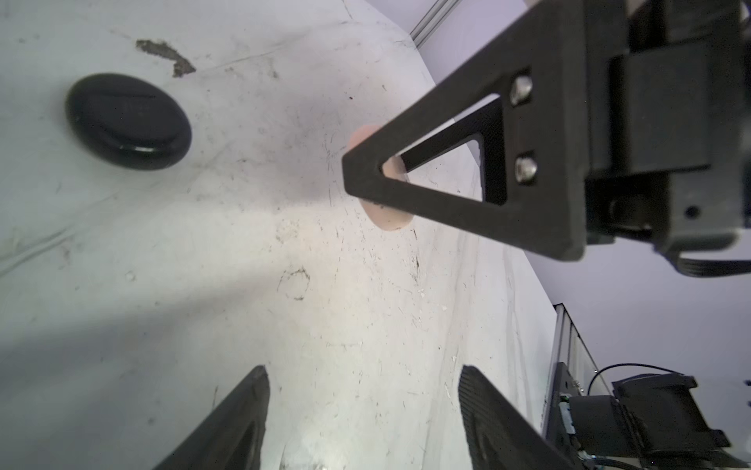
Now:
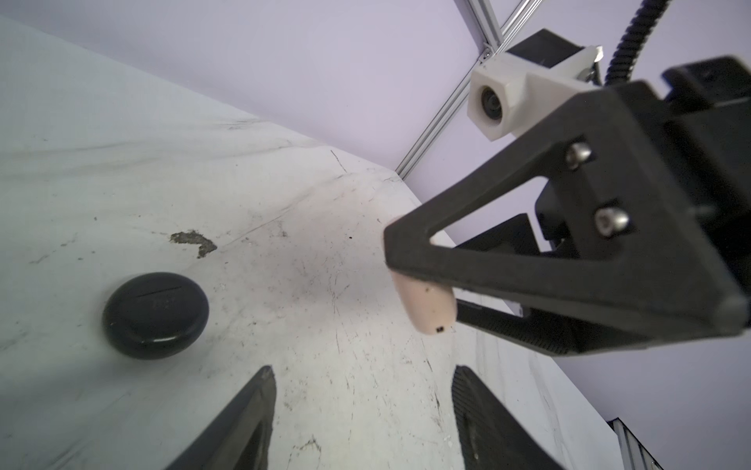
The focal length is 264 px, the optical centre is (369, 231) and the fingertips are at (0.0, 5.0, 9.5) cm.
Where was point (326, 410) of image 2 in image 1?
[316, 249]
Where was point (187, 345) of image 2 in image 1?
[172, 163]
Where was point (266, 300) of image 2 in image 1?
[256, 141]
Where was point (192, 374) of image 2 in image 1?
[180, 193]
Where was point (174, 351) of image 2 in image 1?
[157, 165]
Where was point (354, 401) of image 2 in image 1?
[343, 248]
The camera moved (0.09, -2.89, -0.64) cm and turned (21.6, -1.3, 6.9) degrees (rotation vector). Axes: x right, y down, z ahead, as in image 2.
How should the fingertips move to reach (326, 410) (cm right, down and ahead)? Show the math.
In image 1: (316, 249)
Lens distortion: small, but non-square pixels can throw off triangulation
Estimated depth ≈ 18.8 cm
Right of the camera ≈ -3.1 cm
Down from the camera ≈ 11.9 cm
From the fingertips = (right, down, depth) - fingertips = (-3.1, 11.9, 18.8) - (0.0, 5.0, 9.5) = (-3.1, 6.9, 9.3) cm
Would closing now pinch that exact spot? no
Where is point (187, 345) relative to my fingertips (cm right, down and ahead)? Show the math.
In image 1: (172, 163)
Lens distortion: small, but non-square pixels can throw off triangulation
Estimated depth ≈ 15.4 cm
Right of the camera ≈ -10.6 cm
Down from the camera ≈ 6.2 cm
From the fingertips = (right, down, depth) - fingertips = (-10.6, 6.2, 15.4) - (0.0, 5.0, 9.5) = (-10.6, 1.2, 5.9) cm
Would closing now pinch that exact spot? no
